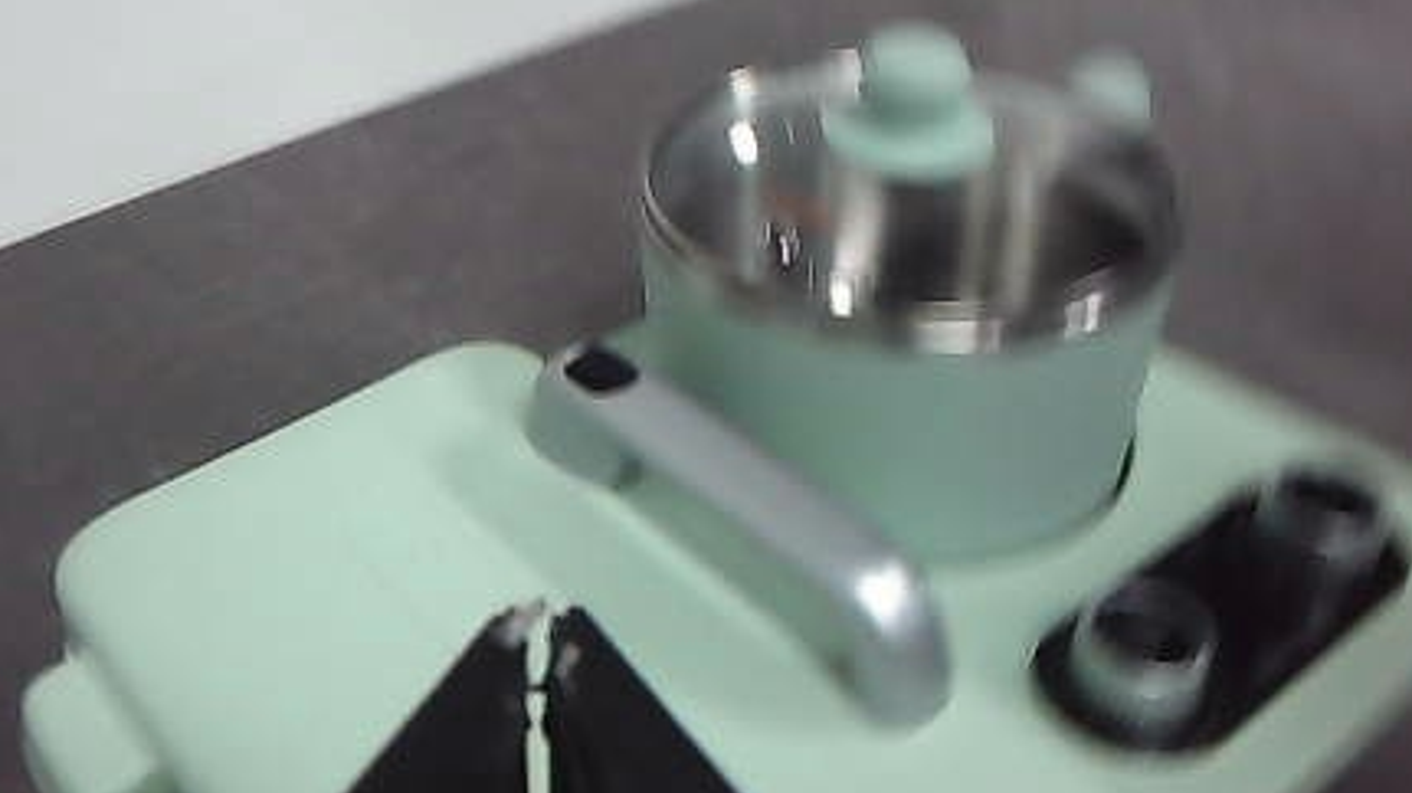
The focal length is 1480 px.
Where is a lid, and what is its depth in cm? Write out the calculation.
Pixel: (902, 194)
Endpoints: (655, 142), (1179, 230)
Size in the image = √((1179 - 655)² + (230 - 142)²) = 531 px
Real size ≈ 15.7 cm
Distance from the camera = focal length × real size / size in the image = 1480 × 15.7 / 531 = 43.8 cm
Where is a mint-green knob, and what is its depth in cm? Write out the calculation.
Pixel: (918, 122)
Endpoints: (909, 24), (909, 178)
Size in the image = 178 - 24 = 154 px
Real size ≈ 4.7 cm
Distance from the camera = focal length × real size / size in the image = 1480 × 4.7 / 154 = 45.2 cm
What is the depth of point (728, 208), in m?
0.47
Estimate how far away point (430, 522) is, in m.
0.43
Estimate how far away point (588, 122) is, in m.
0.80
